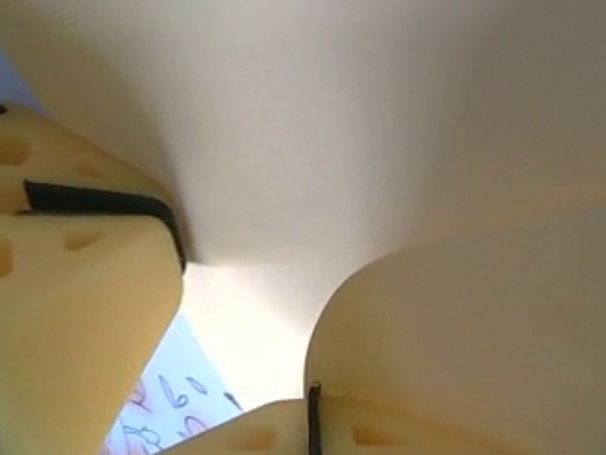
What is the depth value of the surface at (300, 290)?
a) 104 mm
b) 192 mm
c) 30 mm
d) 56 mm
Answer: a) 104 mm
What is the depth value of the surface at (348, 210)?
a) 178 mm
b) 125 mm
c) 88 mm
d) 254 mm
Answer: c) 88 mm
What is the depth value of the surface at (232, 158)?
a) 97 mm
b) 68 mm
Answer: a) 97 mm
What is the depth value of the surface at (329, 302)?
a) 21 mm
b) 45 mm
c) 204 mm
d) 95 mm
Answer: d) 95 mm
